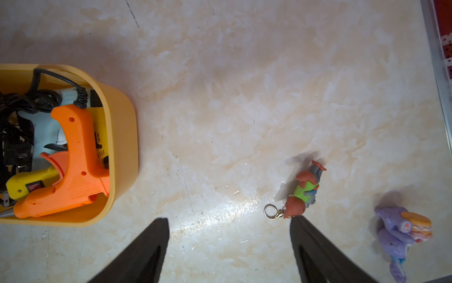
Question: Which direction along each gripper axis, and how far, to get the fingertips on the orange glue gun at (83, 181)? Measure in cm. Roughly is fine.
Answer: 17 left, 3 down, 8 forward

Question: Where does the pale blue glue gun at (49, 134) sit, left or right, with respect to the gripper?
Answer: left

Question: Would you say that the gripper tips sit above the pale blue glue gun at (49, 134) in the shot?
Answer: no

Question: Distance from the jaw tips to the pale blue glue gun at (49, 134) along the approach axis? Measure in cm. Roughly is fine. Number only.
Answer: 13

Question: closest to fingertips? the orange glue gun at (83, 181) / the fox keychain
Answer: fox keychain

